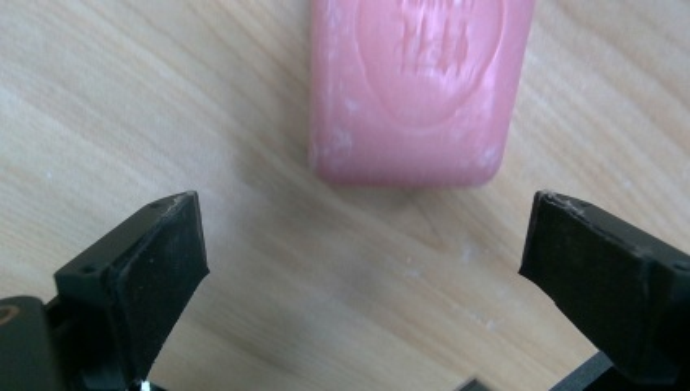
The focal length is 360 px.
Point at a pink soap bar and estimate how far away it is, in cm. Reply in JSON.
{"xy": [419, 88], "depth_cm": 7.7}
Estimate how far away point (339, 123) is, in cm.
8.0
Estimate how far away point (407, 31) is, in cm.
7.3
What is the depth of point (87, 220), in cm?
11.6
